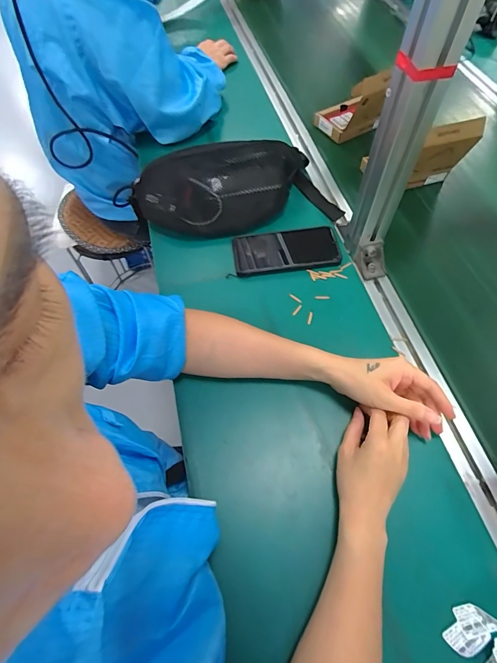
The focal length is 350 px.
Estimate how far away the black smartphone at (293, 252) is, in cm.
55.3
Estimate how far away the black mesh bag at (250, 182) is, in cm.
56.8
